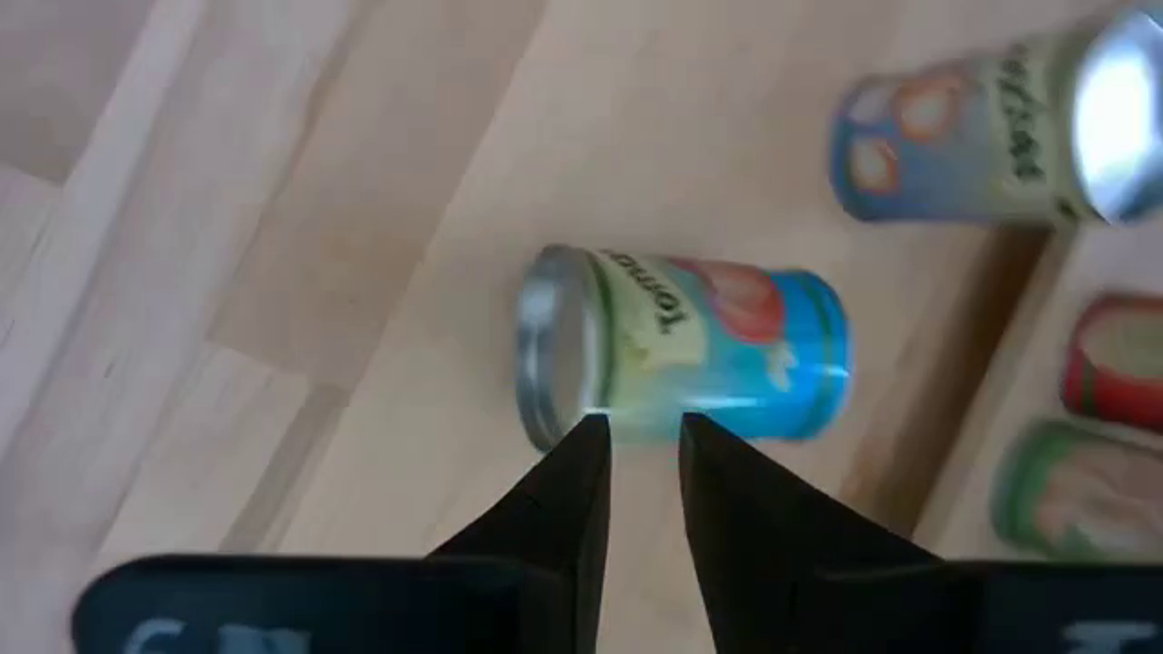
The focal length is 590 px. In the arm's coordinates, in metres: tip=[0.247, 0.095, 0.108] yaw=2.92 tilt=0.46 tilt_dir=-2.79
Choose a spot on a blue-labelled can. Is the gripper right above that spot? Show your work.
Blue-labelled can: pixel (660, 336)
Going straight down, the gripper lands at: (493, 355)
Offset right in the image ≈ 0.033 m
Offset up in the image ≈ 0.012 m
Image right, in the arm's axes = (cos(yaw), sin(yaw)) = (cos(2.92), sin(2.92)) = (-0.976, 0.220)
Image up, in the arm's axes = (-sin(yaw), cos(yaw)) = (-0.220, -0.976)
Move = offset right * image right + offset up * image up = 0.033 * (-0.976, 0.220) + 0.012 * (-0.220, -0.976) = (-0.035, -0.004) m
Goal = tip + move = (0.247, 0.095) + (-0.035, -0.004) = (0.212, 0.091) m
Length of the move = sqrt((-0.035)^2 + (-0.004)^2) = 0.035 m
Lined up (within 0.02 m)? 0.035 >= 0.02, so no
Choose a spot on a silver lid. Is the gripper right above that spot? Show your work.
Silver lid: pixel (558, 329)
Going straight down, the gripper lands at: (493, 355)
Offset right in the image ≈ 0.009 m
Offset up in the image ≈ 0.013 m
Image right, in the arm's axes = (cos(yaw), sin(yaw)) = (cos(2.92), sin(2.92)) = (-0.976, 0.220)
Image up, in the arm's axes = (-sin(yaw), cos(yaw)) = (-0.220, -0.976)
Move = offset right * image right + offset up * image up = 0.009 * (-0.976, 0.220) + 0.013 * (-0.220, -0.976) = (-0.012, -0.011) m
Goal = tip + move = (0.247, 0.095) + (-0.012, -0.011) = (0.235, 0.084) m
Length of the move = sqrt((-0.012)^2 + (-0.011)^2) = 0.016 m
Lined up (within 0.02 m)? 0.016 < 0.02, so yes
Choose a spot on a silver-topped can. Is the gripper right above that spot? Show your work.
Silver-topped can: pixel (1011, 135)
Going straight down, the gripper lands at: (493, 355)
Offset right in the image ≈ 0.151 m
Offset up in the image ≈ 0.075 m
Image right, in the arm's axes = (cos(yaw), sin(yaw)) = (cos(2.92), sin(2.92)) = (-0.976, 0.220)
Image up, in the arm's axes = (-sin(yaw), cos(yaw)) = (-0.220, -0.976)
Move = offset right * image right + offset up * image up = 0.151 * (-0.976, 0.220) + 0.075 * (-0.220, -0.976) = (-0.164, -0.040) m
Goal = tip + move = (0.247, 0.095) + (-0.164, -0.040) = (0.083, 0.055) m
Length of the move = sqrt((-0.164)^2 + (-0.040)^2) = 0.169 m
Lined up (within 0.02 m)? 0.169 >= 0.02, so no
